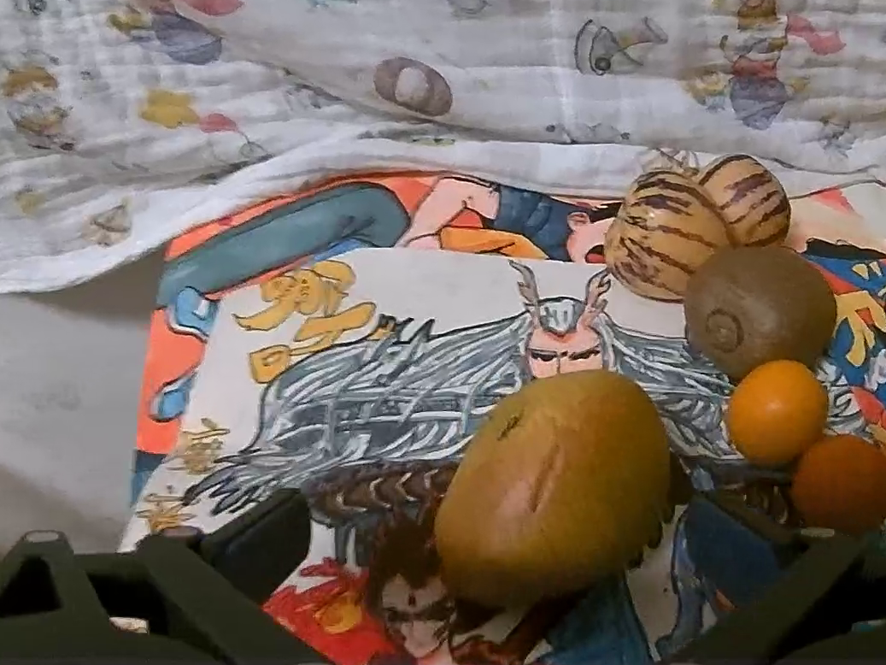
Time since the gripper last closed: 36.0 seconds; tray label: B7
**How wide is the large brown-green oval kiwi at 553,485 where the fingers would close on it?**
I'd estimate 2.4 inches.

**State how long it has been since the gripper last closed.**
It has been 36.0 seconds since the gripper last closed.

**Which of the large brown-green oval kiwi at 553,485 and the item at 407,297 is at the greater distance from the camera?**
It would be the item at 407,297.

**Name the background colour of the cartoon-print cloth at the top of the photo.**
White.

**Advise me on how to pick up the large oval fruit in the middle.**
Grip it gently but securely around its sides, so that it doesn't bruise or slip.

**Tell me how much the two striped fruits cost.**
I can't tell what the striped fruits cost from a photo.

